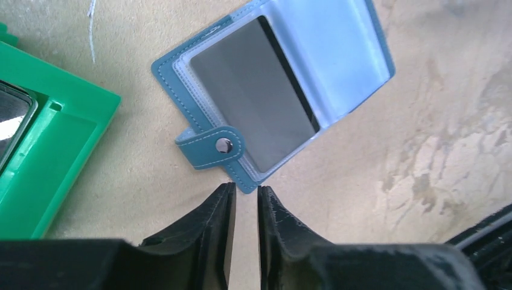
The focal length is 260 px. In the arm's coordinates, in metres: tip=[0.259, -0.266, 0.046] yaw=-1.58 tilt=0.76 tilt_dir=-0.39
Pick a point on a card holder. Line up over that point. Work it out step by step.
Card holder: at (265, 78)
Going straight down, the gripper lands at: (231, 175)
Error right in the picture ~ 0.023 m
Error up in the picture ~ 0.066 m
Picture right, in the arm's axes = (cos(yaw), sin(yaw)) = (cos(-1.58), sin(-1.58)) = (-0.009, -1.000)
Picture up, in the arm's axes = (-sin(yaw), cos(yaw)) = (1.000, -0.009)
Move = error right * picture right + error up * picture up = 0.023 * (-0.009, -1.000) + 0.066 * (1.000, -0.009) = (0.066, -0.024) m
New position = tip + move = (0.259, -0.266) + (0.066, -0.024) = (0.325, -0.290) m
Distance to move = sqrt(0.066**2 + (-0.024)**2) = 0.070 m
Already lined up (within 0.02 m)? 0.070 >= 0.02, so no
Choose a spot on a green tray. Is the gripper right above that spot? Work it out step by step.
Green tray: at (77, 107)
Going straight down, the gripper lands at: (231, 175)
Error right in the picture ~ -0.075 m
Error up in the picture ~ 0.046 m
Picture right, in the arm's axes = (cos(yaw), sin(yaw)) = (cos(-1.58), sin(-1.58)) = (-0.009, -1.000)
Picture up, in the arm's axes = (-sin(yaw), cos(yaw)) = (1.000, -0.009)
Move = error right * picture right + error up * picture up = -0.075 * (-0.009, -1.000) + 0.046 * (1.000, -0.009) = (0.047, 0.075) m
New position = tip + move = (0.259, -0.266) + (0.047, 0.075) = (0.306, -0.191) m
Distance to move = sqrt(0.047**2 + 0.075**2) = 0.089 m
Lined up (within 0.02 m)? 0.089 >= 0.02, so no
